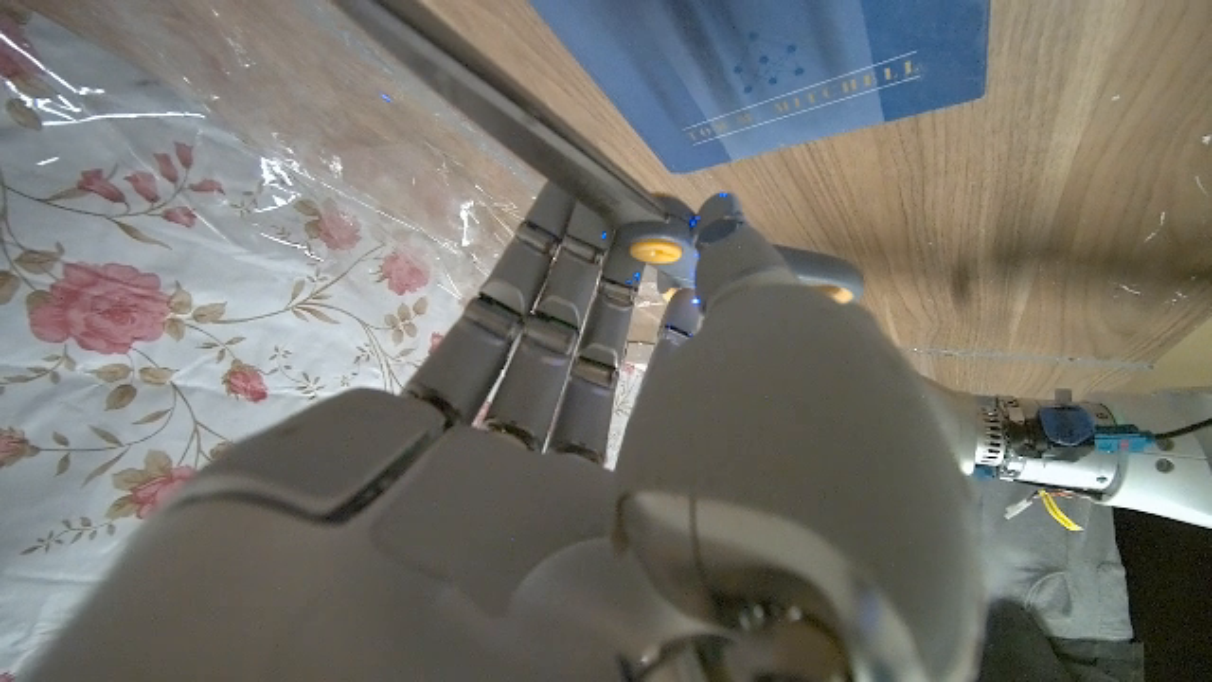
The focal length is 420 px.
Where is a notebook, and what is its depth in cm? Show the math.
Location: (796, 67)
Edges: (601, 87), (983, 87)
Span in the image = 983 − 601 = 382 px
Actual span ≈ 17.5 cm
Depth = focal length × actual span ÷ span in the image = 420 × 17.5 ÷ 382 = 19.2 cm
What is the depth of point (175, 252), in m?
0.420
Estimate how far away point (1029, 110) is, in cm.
20.7
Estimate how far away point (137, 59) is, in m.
0.350
